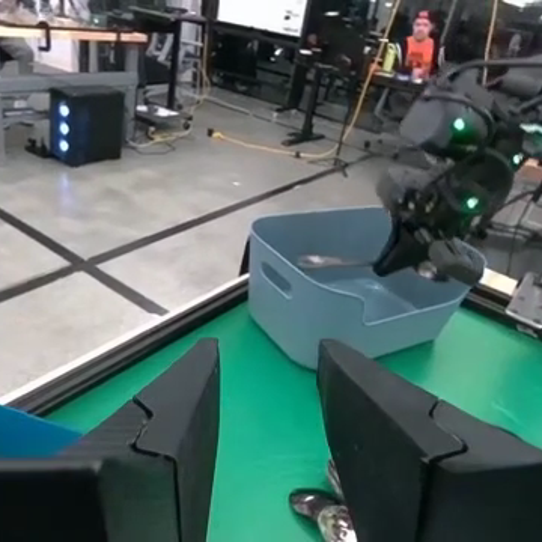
(1) Determine the left-right offset of the grey-blue bin seen at x=342, y=294 from the fingertips. (in cm)
Solution: right: 10.0 cm
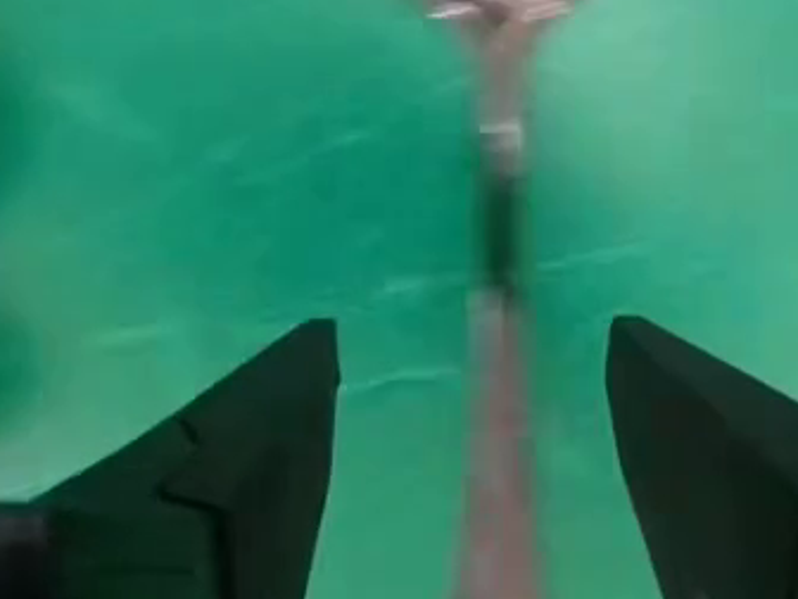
(2) Determine the left-right offset of the dark spoon seen at x=502, y=74 from the fingertips. (in cm)
Solution: right: 0.8 cm
